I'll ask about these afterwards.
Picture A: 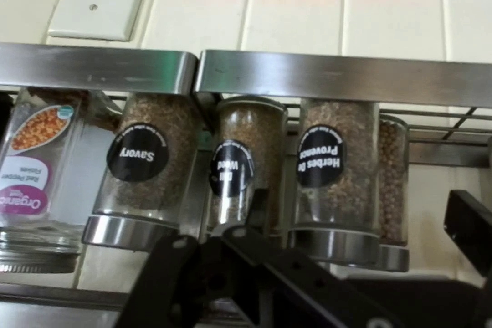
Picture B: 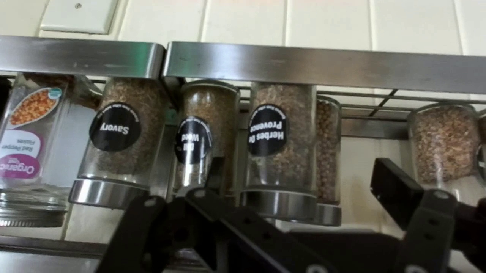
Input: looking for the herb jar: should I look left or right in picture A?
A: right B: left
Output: B
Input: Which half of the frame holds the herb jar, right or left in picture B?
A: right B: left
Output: B
